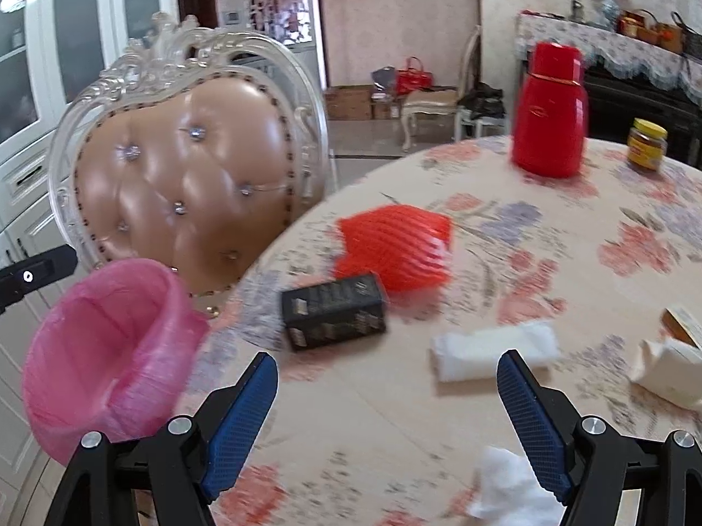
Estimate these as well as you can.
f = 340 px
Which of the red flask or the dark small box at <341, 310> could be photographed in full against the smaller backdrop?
the dark small box
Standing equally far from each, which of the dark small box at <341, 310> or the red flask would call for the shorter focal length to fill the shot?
the red flask
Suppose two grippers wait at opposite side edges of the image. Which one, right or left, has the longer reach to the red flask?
left
